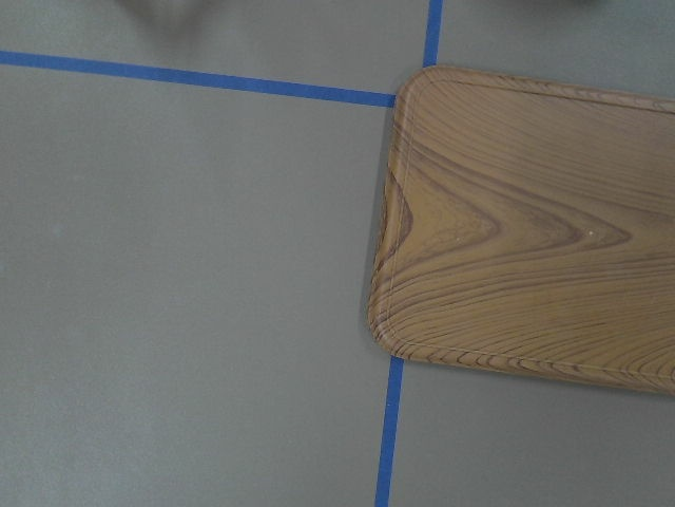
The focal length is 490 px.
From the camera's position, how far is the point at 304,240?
14.37 inches

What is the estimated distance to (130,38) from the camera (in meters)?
0.367

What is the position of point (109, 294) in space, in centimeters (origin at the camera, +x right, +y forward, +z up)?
(-16.9, 36.2, -2.8)

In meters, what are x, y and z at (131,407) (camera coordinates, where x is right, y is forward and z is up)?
(-0.152, 0.360, -0.111)

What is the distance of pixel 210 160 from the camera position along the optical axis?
0.366 m

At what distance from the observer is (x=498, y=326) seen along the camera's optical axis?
0.352 meters

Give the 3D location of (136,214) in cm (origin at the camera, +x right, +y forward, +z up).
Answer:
(-15.0, 36.4, 3.1)

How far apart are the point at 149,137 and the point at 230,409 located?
21.0cm

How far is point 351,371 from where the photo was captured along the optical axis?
1.191 ft

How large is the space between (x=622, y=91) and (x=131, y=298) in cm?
39.4

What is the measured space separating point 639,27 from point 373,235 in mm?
257

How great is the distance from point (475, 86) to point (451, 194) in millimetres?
81

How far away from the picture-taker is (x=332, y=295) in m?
0.364

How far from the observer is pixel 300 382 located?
0.362 meters

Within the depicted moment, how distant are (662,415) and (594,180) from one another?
0.601 ft

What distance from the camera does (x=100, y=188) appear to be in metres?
0.364

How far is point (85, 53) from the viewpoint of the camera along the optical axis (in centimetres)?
36.7

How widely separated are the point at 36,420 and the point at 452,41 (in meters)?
0.419
